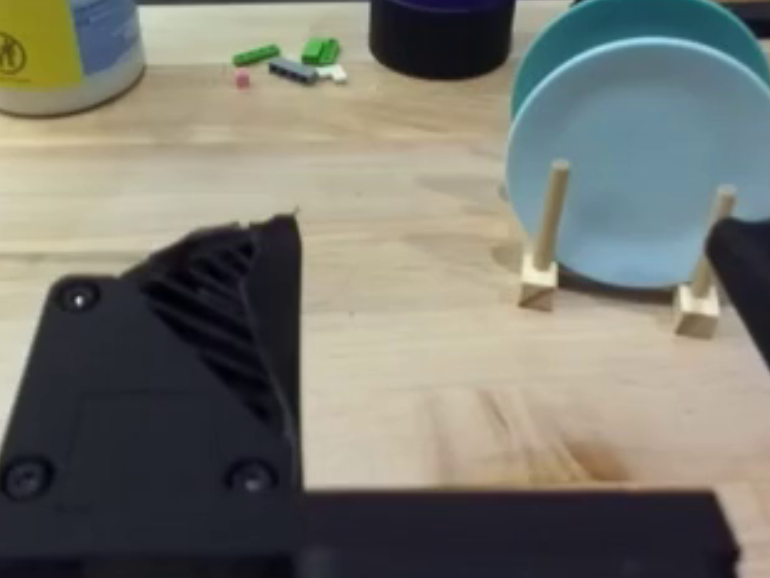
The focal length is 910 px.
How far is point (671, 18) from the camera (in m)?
0.40
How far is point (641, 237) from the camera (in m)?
0.40
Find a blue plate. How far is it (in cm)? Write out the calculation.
Pixel: (661, 120)
Endpoints: (565, 213), (757, 79)
Apparent size = sqrt((757 - 565)^2 + (213 - 79)^2) = 234 px
Real size ≈ 9.5 cm
Depth = focal length * real size / apparent size = 910 * 9.5 / 234 = 36.9 cm
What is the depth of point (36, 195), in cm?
48.3
